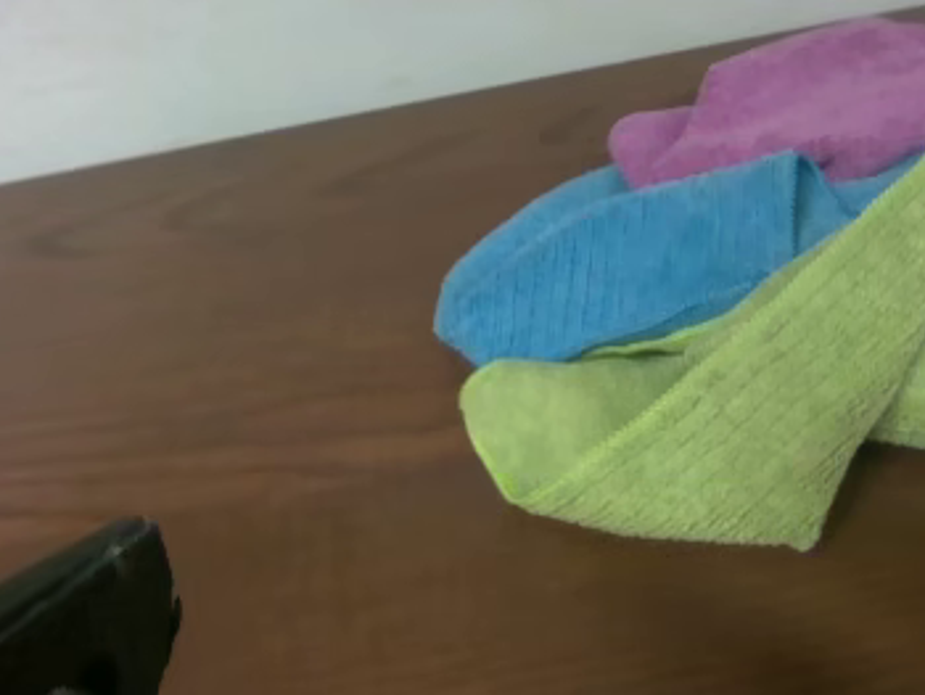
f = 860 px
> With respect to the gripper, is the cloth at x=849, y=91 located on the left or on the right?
Right
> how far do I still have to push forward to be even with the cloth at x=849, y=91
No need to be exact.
36 cm
